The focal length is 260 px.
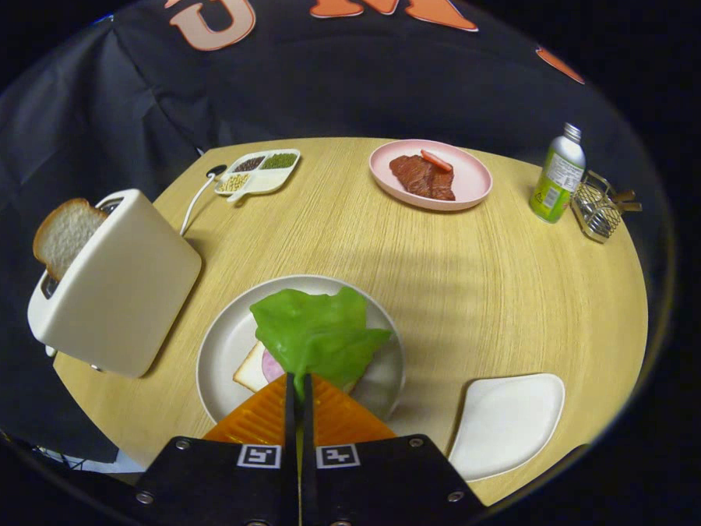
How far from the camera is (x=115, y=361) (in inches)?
6.59

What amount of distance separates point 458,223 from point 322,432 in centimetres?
32.6

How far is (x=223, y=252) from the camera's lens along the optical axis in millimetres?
338

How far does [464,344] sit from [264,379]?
19.6 cm

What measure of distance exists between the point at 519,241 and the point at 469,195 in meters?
0.11

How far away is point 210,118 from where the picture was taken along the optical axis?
0.70 metres

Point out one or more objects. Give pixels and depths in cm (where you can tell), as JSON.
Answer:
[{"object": "plate", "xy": [220, 351], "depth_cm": 22.8}, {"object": "bread slice", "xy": [251, 368], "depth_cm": 20.0}, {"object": "lettuce leaf", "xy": [315, 335]}]

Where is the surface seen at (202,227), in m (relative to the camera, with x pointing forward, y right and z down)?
(0.382, -0.251, -0.075)

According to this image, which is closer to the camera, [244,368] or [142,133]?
[244,368]

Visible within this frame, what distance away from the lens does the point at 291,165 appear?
439 mm

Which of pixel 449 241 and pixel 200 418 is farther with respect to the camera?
pixel 449 241

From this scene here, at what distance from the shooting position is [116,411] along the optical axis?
17.6 centimetres

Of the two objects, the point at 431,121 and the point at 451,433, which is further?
the point at 431,121

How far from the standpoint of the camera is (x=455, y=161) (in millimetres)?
415

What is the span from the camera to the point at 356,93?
1.593 feet

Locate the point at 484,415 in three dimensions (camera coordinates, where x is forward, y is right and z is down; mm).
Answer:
(173, 137, 157)

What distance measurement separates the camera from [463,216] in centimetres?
33.6

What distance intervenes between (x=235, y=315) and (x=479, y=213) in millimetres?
359
